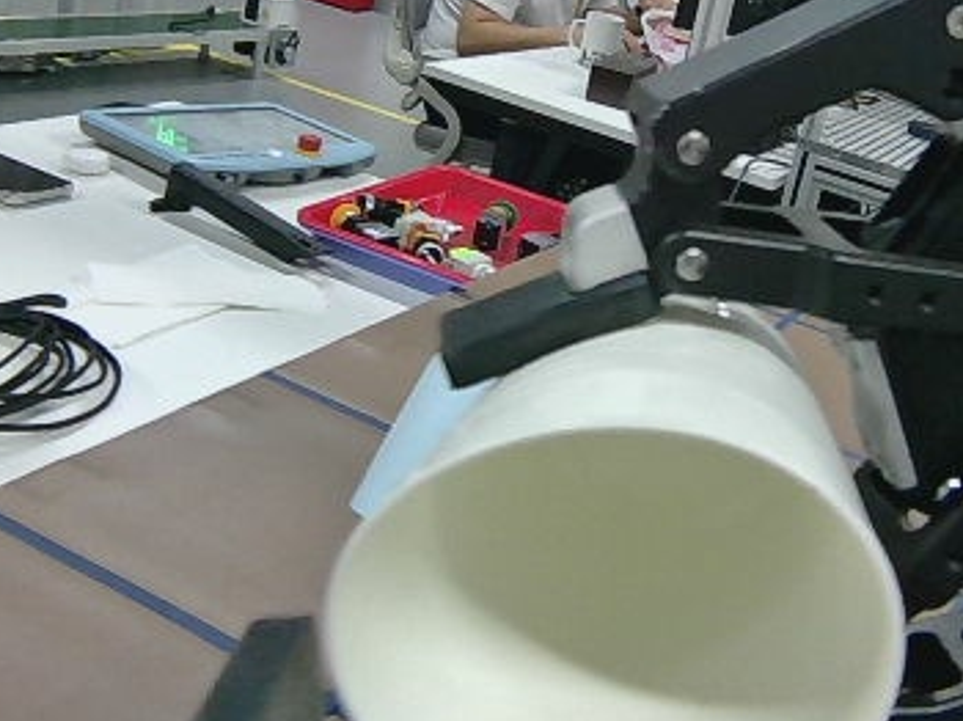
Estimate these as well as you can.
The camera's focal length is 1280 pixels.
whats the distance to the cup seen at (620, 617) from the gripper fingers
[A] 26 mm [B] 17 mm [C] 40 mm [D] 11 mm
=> [C]
